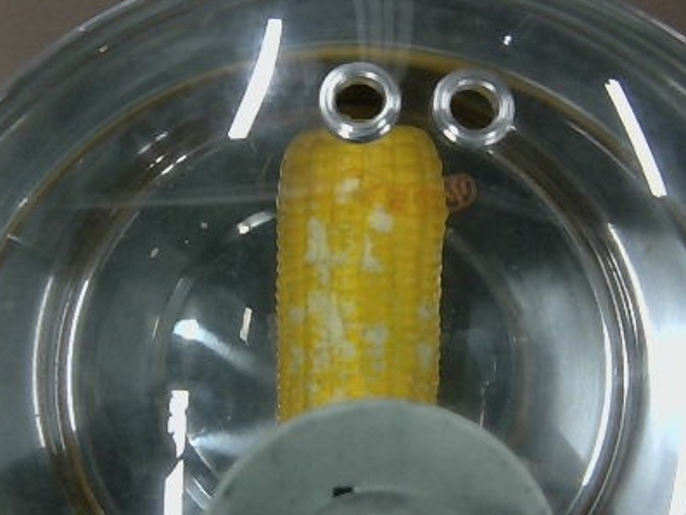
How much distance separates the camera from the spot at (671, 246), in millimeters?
About 225 millimeters.
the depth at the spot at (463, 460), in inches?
About 6.0 inches.
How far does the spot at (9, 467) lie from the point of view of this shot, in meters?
About 0.218 meters.
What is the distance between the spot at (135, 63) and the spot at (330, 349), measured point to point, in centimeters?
About 9.3 centimeters.
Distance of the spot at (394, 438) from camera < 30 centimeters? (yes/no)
Yes.
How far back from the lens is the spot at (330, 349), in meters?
About 0.227 meters.
